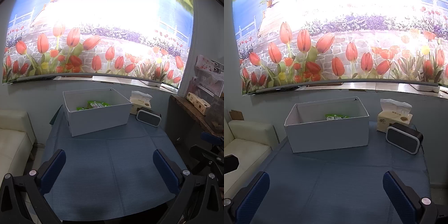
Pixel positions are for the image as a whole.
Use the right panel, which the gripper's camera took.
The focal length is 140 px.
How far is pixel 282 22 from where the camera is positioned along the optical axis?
603mm

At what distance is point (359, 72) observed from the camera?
658 mm

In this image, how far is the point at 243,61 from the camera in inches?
30.72

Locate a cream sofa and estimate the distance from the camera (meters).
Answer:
(238,141), 1.046 meters

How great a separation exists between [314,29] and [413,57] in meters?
0.499

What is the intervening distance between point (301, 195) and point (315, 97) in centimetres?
58.1

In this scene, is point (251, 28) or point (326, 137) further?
point (251, 28)

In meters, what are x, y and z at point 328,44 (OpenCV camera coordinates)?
(-0.029, -0.335, 0.626)

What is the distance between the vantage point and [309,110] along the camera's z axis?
0.630m

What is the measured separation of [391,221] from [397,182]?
25.7 cm

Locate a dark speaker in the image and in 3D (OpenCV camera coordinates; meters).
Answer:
[404,138], at (0.238, 0.083, 0.425)

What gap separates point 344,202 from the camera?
0.287m

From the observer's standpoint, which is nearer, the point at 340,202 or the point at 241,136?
the point at 340,202

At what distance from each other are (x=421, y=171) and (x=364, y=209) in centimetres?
22.1

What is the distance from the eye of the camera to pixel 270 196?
0.302 meters

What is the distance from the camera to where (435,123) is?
62.0cm

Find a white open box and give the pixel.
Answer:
[327,133]

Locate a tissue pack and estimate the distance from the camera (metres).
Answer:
[394, 119], 0.495 metres

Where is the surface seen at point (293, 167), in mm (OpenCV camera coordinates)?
(-138, 180, 407)

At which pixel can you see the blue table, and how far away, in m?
(339,190), 0.320 m

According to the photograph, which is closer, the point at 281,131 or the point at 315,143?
the point at 315,143

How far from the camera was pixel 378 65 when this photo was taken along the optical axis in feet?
2.037
